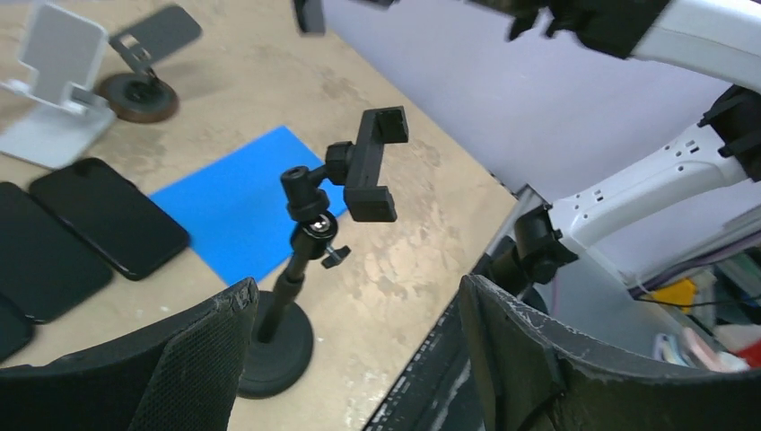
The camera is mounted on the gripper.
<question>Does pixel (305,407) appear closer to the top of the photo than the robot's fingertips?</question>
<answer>no</answer>
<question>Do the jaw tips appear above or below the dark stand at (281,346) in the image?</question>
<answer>above</answer>
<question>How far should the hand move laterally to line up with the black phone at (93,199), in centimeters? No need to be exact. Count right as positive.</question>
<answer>-30</answer>
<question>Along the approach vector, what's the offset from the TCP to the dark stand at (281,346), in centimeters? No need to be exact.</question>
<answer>9</answer>
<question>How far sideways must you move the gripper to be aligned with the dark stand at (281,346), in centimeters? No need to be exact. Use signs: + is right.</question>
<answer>-10</answer>
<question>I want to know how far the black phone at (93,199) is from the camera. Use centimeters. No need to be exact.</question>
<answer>40</answer>
